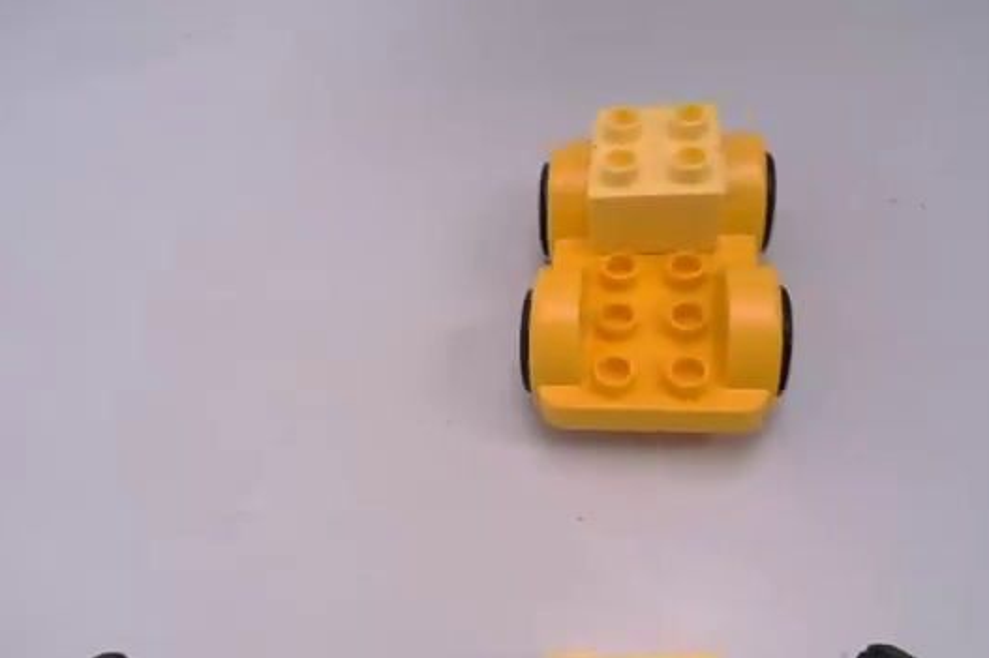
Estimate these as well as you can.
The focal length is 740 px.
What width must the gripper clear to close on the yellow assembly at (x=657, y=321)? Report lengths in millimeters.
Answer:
It measures about 51 millimeters.
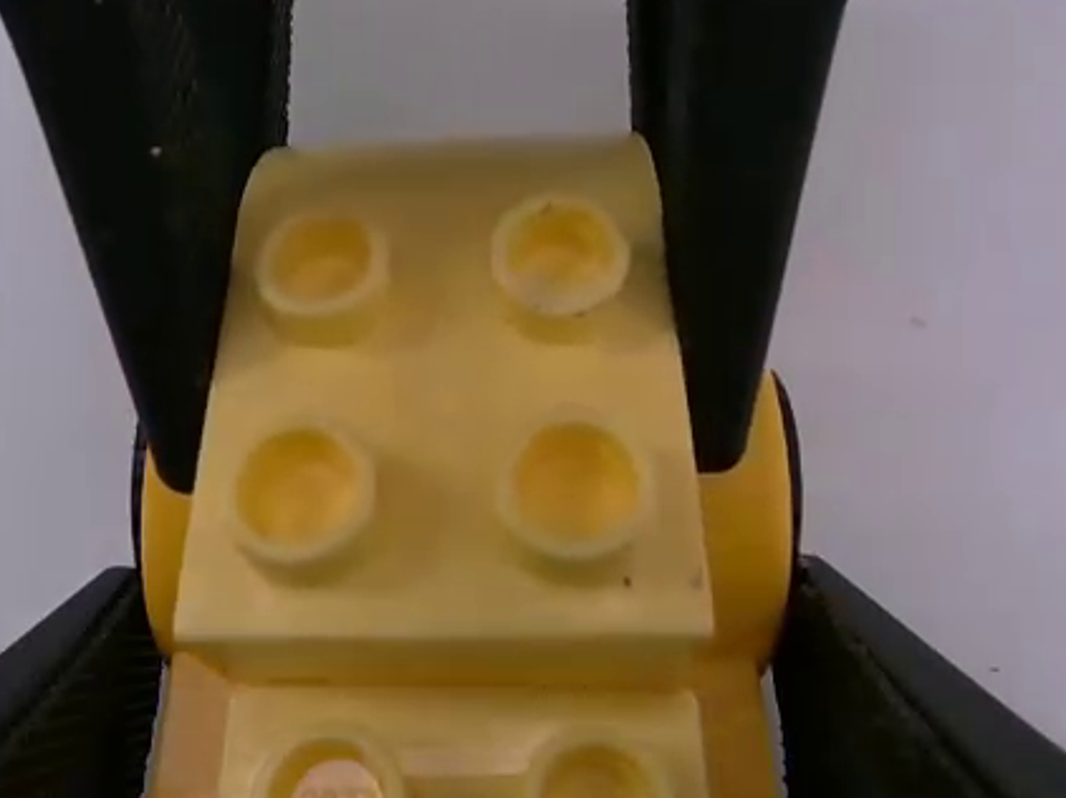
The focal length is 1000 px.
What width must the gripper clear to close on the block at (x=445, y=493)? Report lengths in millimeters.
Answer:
It measures about 33 millimeters.
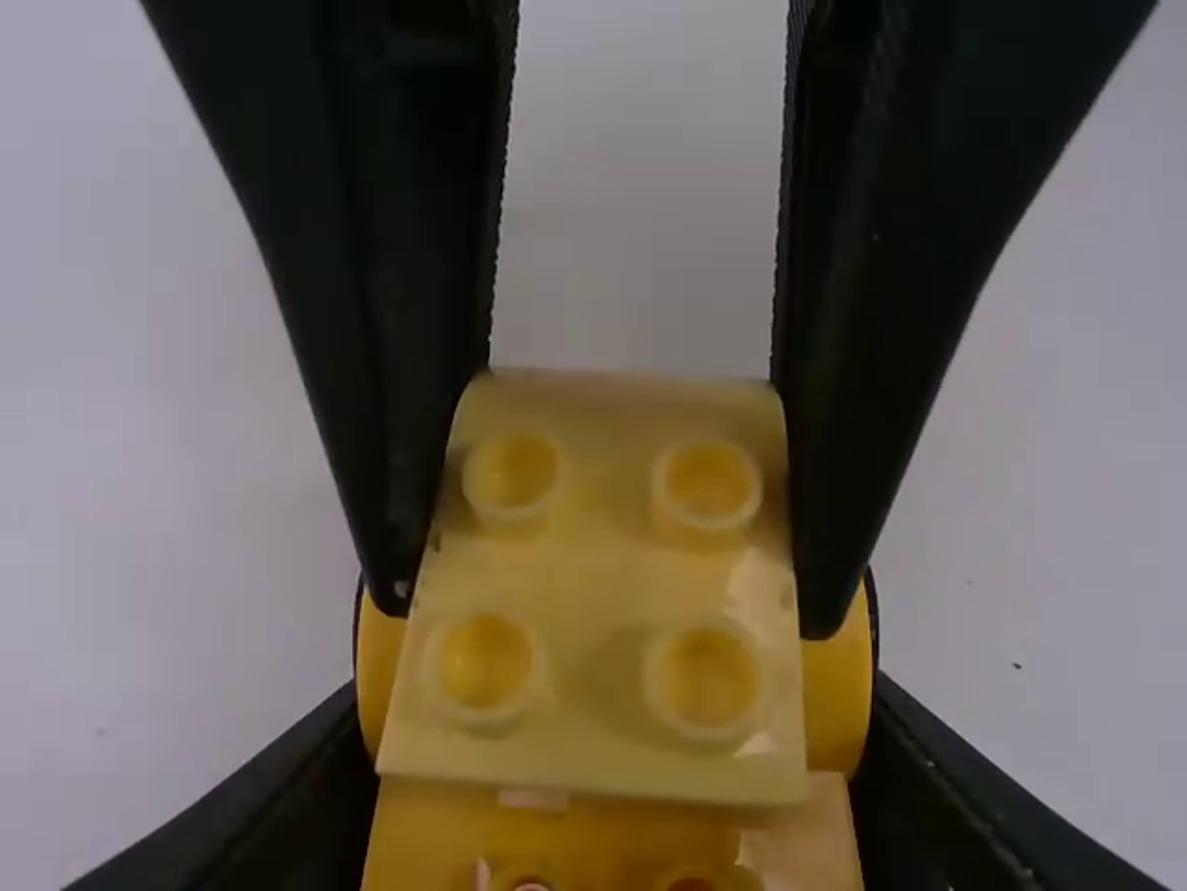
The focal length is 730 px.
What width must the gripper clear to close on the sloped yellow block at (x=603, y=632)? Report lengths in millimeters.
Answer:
It measures about 34 millimeters.
